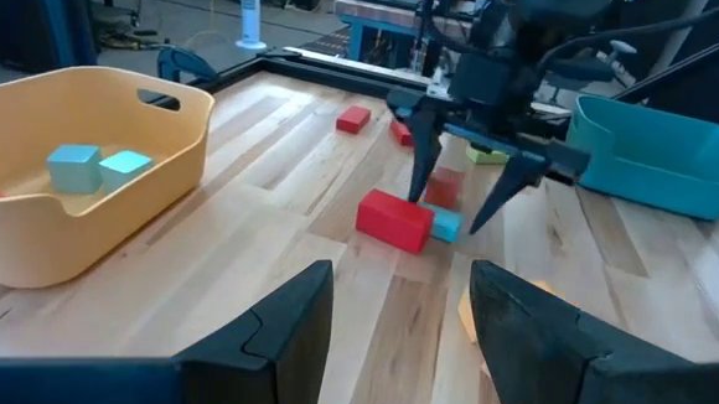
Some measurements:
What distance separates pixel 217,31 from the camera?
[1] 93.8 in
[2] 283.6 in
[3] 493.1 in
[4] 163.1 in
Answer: [4]
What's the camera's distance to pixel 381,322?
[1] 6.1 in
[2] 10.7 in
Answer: [2]
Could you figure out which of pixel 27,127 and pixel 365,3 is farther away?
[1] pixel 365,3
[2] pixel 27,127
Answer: [1]
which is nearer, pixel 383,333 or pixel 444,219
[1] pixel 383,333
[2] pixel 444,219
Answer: [1]
